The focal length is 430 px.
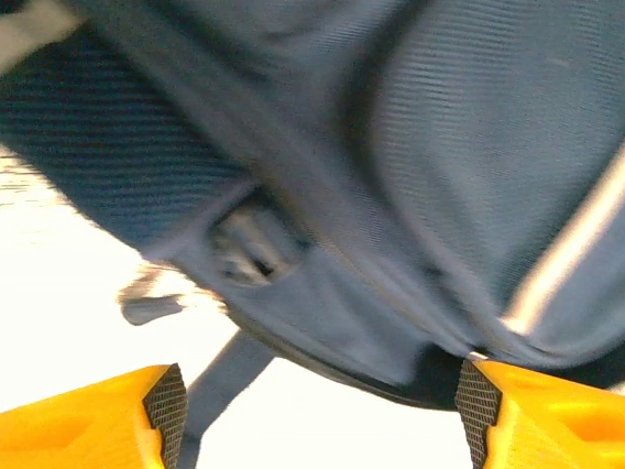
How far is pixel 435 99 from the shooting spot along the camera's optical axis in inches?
5.53

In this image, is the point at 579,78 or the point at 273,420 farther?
the point at 273,420

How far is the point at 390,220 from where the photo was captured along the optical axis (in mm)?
153

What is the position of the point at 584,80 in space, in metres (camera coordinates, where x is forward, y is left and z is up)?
(0.168, -0.109, 0.062)

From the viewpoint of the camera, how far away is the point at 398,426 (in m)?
0.27

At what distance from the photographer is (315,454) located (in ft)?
0.78

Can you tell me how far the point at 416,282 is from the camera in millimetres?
166

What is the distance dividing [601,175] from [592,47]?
0.05 meters

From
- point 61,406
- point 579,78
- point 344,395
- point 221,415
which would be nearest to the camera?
point 61,406

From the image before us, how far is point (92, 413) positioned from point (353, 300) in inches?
4.96

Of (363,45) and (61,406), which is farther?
(363,45)

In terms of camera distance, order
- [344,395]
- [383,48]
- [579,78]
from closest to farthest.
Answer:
[383,48] → [579,78] → [344,395]

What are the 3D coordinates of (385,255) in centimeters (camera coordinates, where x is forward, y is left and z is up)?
(16.0, -2.7, -0.8)

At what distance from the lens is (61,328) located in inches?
6.62

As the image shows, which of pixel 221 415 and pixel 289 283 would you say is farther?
pixel 221 415

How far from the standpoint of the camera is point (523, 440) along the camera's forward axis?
6.8 centimetres

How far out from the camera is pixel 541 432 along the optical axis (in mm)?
63

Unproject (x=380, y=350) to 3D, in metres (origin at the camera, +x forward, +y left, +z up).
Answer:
(0.193, -0.030, -0.052)

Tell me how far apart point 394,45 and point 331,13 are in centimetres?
2.2

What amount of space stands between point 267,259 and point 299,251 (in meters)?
0.01

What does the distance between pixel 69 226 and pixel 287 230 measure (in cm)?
8.5

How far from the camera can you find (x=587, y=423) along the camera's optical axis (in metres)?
0.07

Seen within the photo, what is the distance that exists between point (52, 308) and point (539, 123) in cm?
20.2
